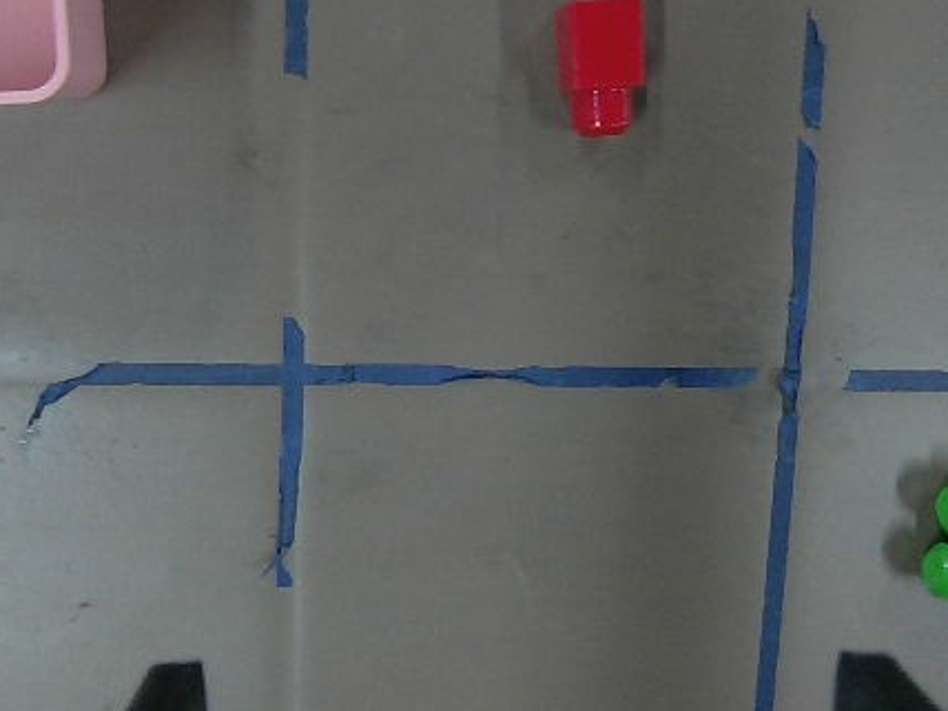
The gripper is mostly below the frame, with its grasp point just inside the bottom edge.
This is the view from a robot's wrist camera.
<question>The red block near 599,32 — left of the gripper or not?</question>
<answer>no</answer>
